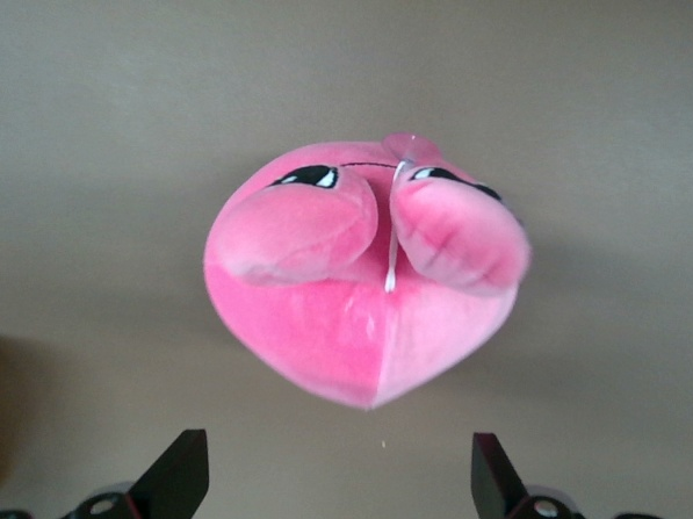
How far is the plush from my fingertips? (in inches) No need to be exact.
Answer: 3 inches
